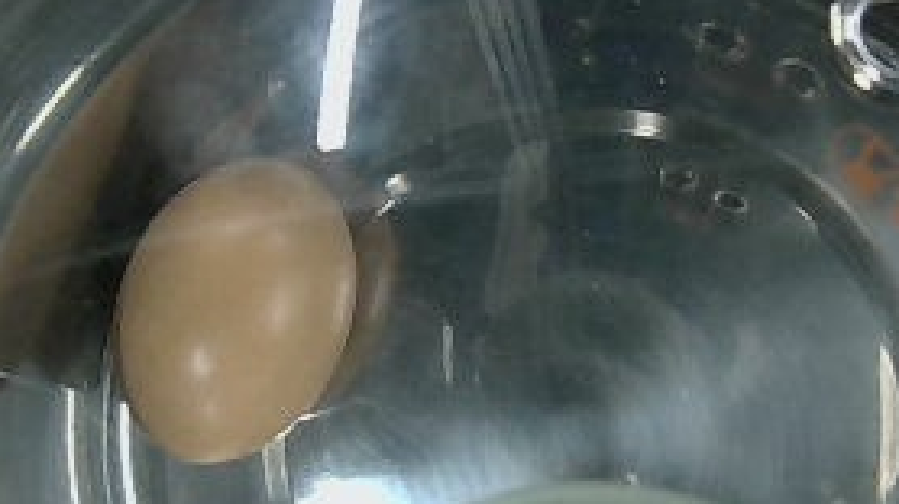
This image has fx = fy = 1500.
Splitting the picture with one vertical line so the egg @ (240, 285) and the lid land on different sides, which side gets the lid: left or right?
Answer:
right
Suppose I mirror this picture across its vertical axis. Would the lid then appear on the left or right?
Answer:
left
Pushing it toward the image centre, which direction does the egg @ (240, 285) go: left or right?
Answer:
right
